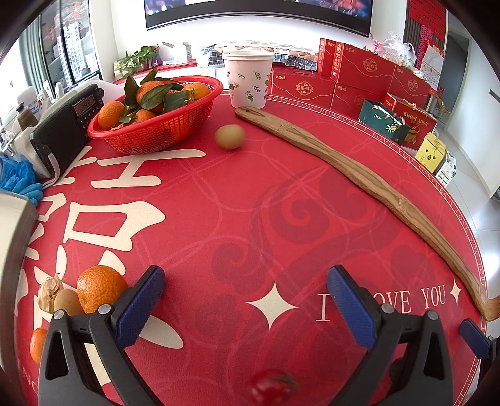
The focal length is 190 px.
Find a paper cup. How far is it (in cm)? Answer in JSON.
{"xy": [248, 80], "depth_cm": 20.3}
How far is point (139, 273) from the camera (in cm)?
11.2
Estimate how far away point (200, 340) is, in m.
0.09
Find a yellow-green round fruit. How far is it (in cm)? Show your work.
Location: (230, 136)
Edges: (214, 137), (245, 137)
Apparent size = 245 - 214 = 31 px
Actual size ≈ 2.9 cm
Depth = focal length · actual size / apparent size = 190 · 2.9 / 31 = 17.8 cm
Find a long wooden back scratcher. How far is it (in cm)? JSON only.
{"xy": [359, 175], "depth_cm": 15.6}
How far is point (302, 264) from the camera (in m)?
0.12
